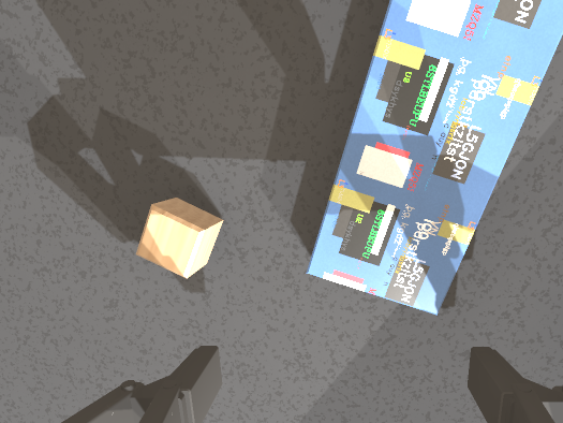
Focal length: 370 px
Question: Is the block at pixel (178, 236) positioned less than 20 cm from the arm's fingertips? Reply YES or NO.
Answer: YES

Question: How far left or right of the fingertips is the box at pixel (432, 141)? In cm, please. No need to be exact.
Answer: Best guess: 3 cm to the right.

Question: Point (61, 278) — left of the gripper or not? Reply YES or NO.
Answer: YES

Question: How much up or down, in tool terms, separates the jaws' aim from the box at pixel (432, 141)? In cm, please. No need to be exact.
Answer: That's 9 cm up, gripper frame.

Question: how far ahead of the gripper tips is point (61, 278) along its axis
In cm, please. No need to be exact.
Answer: Roughly 4 cm.

